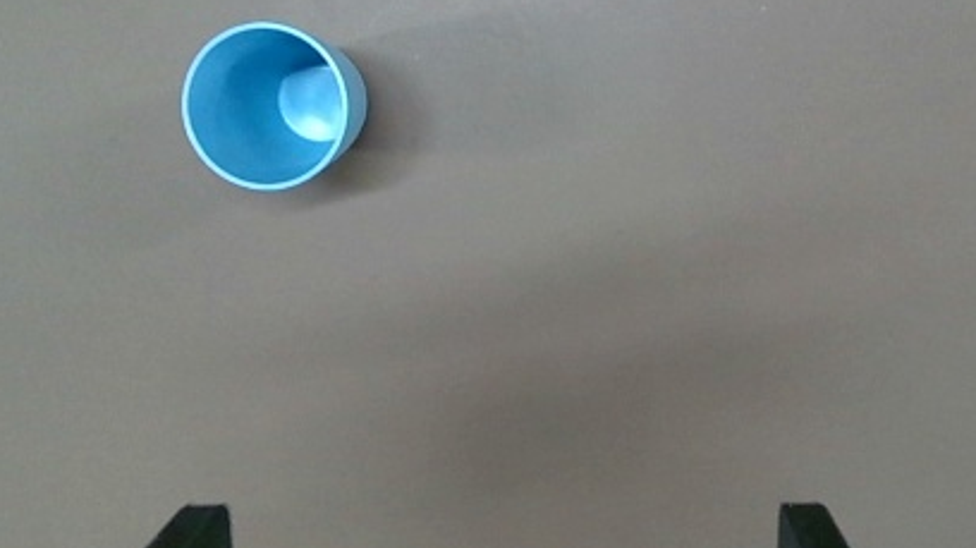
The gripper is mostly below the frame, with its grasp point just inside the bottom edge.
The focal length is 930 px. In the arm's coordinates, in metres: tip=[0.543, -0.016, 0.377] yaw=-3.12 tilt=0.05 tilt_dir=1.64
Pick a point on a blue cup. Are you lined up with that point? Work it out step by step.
Blue cup: pixel (276, 101)
Going straight down, the gripper lands at: (548, 189)
Gap right in the image ≈ -0.157 m
Gap up in the image ≈ 0.054 m
Image right, in the arm's axes = (cos(yaw), sin(yaw)) = (cos(-3.12), sin(-3.12)) = (-1.000, -0.022)
Image up, in the arm's axes = (-sin(yaw), cos(yaw)) = (0.022, -1.000)
Move = gap right × image right + gap up × image up = -0.157 × (-1.000, -0.022) + 0.054 × (0.022, -1.000) = (0.158, -0.051) m
Goal = tip + move = (0.543, -0.016) + (0.158, -0.051) = (0.701, -0.067) m
Length of the move = √(0.158² + (-0.051)²) = 0.166 m
Lined up (within 0.02 m)? 0.166 ≥ 0.02, so no
